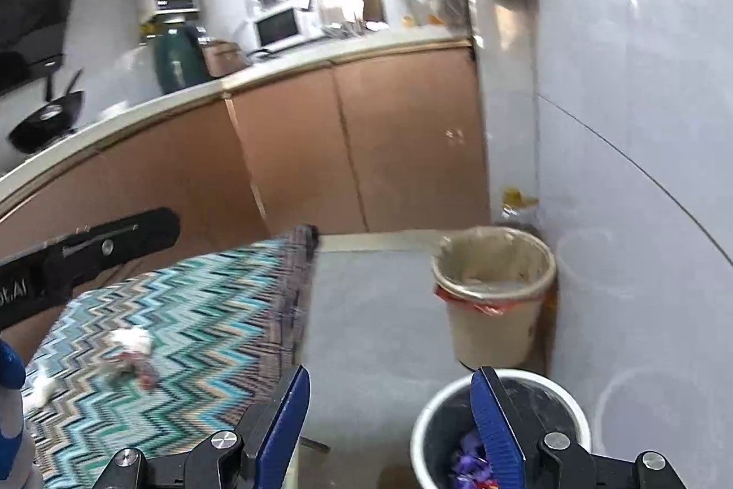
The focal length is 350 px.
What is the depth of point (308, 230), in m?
0.496
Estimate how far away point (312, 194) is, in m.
1.281
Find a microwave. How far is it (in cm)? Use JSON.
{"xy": [286, 25], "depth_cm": 130.5}
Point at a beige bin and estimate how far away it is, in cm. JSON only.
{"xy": [493, 273], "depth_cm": 87.9}
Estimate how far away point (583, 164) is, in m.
0.456
